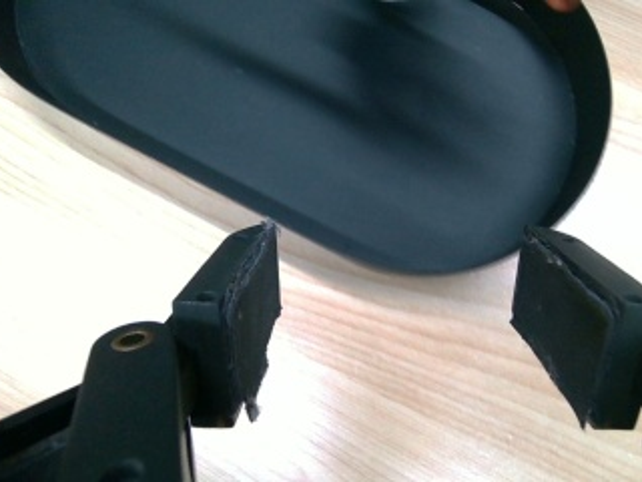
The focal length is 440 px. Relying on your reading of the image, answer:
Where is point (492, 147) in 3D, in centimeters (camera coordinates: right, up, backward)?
(8.2, 4.4, -20.0)

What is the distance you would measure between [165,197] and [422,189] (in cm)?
12.2

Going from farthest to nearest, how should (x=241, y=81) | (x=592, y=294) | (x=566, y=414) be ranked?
(x=241, y=81), (x=566, y=414), (x=592, y=294)

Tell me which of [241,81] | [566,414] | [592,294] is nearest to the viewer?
[592,294]

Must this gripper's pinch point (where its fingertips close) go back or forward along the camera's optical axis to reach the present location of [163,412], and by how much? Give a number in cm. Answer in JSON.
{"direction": "back", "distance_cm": 5.5}

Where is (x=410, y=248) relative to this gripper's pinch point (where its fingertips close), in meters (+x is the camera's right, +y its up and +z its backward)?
(0.022, 0.003, -0.089)

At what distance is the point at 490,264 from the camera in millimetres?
189

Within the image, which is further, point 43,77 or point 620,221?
point 43,77

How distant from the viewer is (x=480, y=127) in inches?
7.95

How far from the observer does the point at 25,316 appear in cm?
21.7

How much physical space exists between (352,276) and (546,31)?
15.1 cm

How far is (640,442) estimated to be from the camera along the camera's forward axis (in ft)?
0.586

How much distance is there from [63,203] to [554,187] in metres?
0.235

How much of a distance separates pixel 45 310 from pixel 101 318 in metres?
0.027

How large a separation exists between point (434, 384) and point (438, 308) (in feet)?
0.111

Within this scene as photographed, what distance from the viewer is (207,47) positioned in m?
0.220

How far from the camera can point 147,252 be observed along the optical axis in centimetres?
21.4

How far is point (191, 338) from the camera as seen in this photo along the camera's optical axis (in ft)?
0.237

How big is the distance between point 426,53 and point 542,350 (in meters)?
0.167

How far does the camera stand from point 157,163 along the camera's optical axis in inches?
8.59

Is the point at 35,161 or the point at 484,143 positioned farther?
the point at 35,161

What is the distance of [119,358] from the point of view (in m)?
0.067

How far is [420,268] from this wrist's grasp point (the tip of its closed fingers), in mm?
91

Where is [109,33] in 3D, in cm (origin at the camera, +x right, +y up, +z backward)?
(-10.5, 10.4, -22.7)

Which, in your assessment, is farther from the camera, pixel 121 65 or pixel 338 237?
pixel 121 65

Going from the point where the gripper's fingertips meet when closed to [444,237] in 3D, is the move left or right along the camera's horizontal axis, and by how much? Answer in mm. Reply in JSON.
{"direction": "right", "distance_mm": 38}

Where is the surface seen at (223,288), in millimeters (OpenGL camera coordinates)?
(-16, -8, -75)
